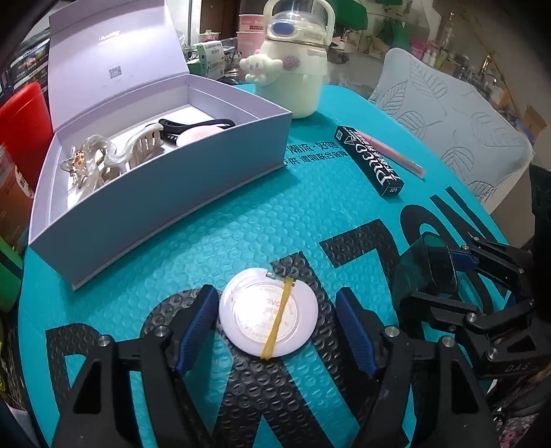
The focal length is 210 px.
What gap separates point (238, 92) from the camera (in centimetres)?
19.0

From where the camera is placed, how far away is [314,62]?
192 mm

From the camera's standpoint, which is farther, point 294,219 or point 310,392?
point 294,219

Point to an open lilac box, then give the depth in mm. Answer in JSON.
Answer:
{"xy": [165, 168], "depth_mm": 112}

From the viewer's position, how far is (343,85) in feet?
5.522

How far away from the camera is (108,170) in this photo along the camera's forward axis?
13.4 cm

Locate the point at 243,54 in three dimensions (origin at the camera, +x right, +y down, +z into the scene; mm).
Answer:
(-65, -374, 322)

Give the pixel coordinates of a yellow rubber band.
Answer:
(279,319)

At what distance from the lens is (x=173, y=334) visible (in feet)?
0.229

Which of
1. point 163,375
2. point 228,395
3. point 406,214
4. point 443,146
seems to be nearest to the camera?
point 163,375

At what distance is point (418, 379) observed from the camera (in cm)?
9.4

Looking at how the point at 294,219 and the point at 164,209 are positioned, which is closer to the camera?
the point at 164,209

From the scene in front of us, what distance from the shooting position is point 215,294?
111 mm

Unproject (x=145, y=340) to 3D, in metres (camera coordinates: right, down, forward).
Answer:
(-0.050, 0.041, 0.063)

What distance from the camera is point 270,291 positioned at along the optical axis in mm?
109

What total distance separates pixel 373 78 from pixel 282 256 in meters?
2.364

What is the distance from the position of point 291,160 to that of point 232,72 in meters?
0.433

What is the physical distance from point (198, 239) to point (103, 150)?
0.132 metres

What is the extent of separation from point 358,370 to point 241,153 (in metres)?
0.170

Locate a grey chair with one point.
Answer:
(451, 113)
